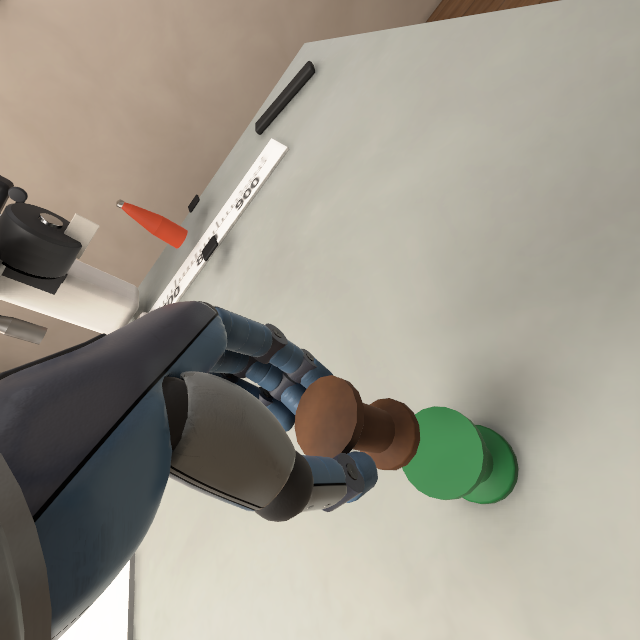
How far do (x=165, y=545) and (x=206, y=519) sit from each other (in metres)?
0.104

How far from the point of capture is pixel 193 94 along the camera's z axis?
181.1 centimetres

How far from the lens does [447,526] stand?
0.843 ft

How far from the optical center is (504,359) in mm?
276

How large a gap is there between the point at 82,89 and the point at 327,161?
1.757 meters

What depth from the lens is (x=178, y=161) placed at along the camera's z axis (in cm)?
195.6

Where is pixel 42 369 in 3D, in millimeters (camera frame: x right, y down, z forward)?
(-51, 9, 62)

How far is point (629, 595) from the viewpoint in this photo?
185mm

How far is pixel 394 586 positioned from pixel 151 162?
7.297 feet

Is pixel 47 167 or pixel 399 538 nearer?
pixel 399 538

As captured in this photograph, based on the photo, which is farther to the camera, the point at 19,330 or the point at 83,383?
the point at 19,330

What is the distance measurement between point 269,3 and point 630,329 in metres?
2.262

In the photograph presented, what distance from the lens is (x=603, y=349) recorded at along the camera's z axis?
9.24 inches

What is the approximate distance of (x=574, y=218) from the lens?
0.927 feet

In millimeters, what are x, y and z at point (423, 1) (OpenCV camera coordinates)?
(611, -1879, 1984)

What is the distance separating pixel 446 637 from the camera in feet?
0.758

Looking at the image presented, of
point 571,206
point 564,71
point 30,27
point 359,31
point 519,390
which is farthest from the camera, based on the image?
point 359,31

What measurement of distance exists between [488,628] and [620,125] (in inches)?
15.76

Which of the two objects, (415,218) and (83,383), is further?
(415,218)

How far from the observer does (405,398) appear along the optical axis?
323 mm

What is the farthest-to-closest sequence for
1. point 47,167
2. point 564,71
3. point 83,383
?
point 47,167 → point 564,71 → point 83,383

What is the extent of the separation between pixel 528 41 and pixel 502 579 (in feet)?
1.786

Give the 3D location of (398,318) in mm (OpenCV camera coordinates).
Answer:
(86, -2, 367)
